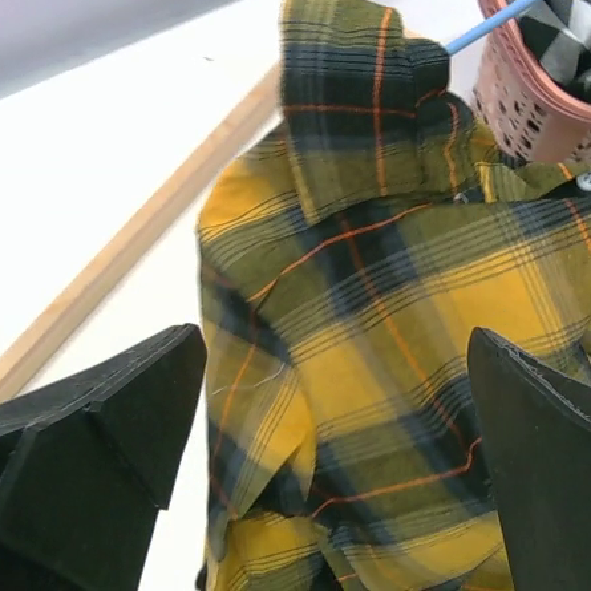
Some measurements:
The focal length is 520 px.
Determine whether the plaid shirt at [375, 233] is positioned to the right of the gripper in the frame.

Yep.

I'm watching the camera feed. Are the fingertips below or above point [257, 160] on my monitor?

Below.

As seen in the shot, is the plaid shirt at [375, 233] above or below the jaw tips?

Above.

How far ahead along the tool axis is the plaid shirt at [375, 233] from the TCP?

9.8 centimetres.

